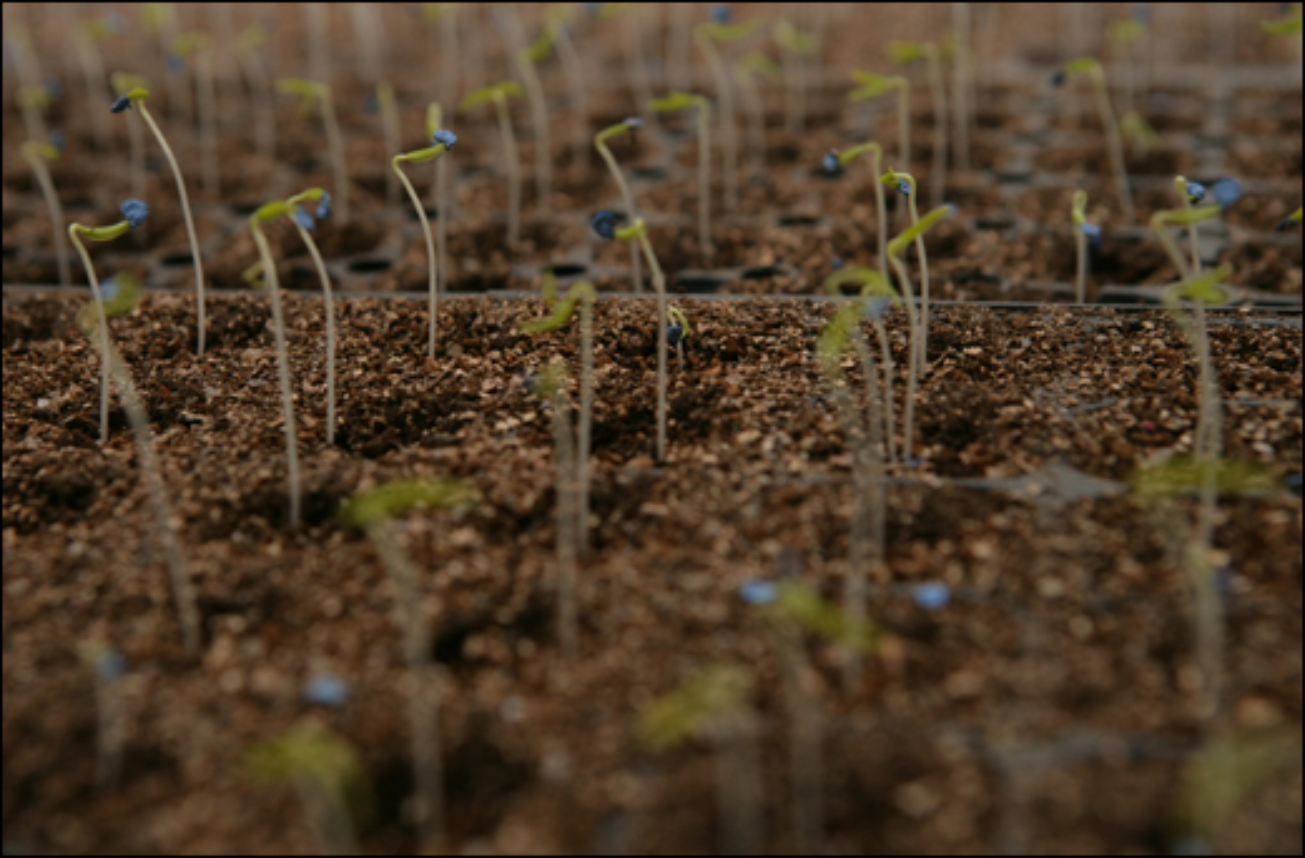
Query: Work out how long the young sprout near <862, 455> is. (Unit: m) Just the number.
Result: 0.058
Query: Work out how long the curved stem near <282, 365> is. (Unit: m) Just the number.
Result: 0.044
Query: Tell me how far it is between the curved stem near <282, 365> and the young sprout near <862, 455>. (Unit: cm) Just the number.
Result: 8.5
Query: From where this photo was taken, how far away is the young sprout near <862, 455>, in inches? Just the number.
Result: 9.1
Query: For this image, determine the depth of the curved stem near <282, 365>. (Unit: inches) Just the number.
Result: 8.8
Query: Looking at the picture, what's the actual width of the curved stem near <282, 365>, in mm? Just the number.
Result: 2
